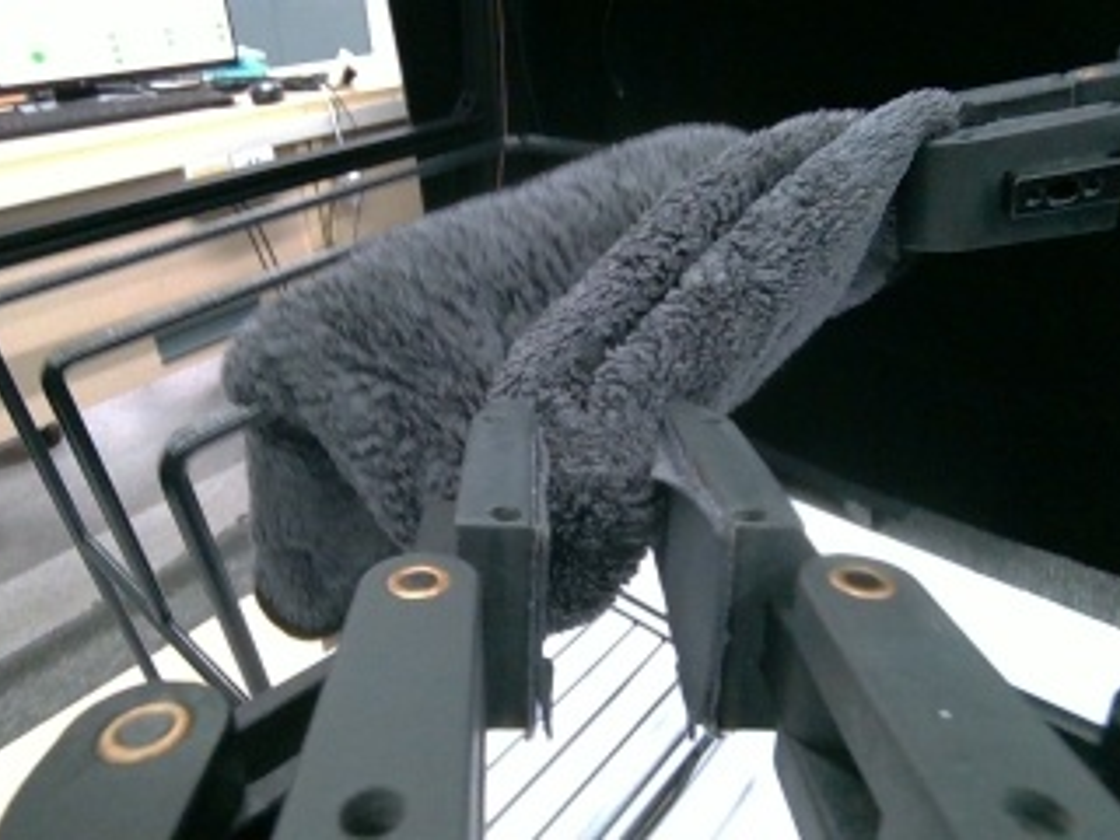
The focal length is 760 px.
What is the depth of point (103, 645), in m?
1.261
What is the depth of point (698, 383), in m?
0.118
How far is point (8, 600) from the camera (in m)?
1.364
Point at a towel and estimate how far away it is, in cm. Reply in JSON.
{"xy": [761, 250], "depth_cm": 13.4}
